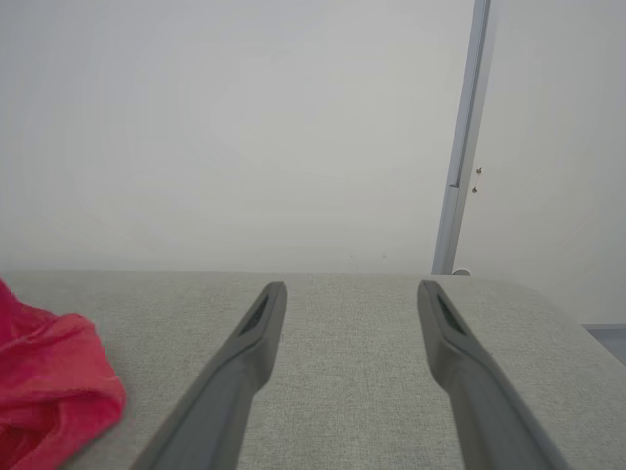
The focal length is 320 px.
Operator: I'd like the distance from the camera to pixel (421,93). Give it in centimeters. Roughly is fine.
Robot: Approx. 51 cm
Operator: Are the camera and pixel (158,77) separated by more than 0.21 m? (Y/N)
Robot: Y
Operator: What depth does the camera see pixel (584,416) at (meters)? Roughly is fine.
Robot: Approx. 0.23 m
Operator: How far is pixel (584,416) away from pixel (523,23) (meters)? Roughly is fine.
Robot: Approx. 0.61 m
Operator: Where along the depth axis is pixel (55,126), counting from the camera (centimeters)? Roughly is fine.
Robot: Approx. 54 cm
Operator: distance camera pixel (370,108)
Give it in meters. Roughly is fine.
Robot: Approx. 0.53 m
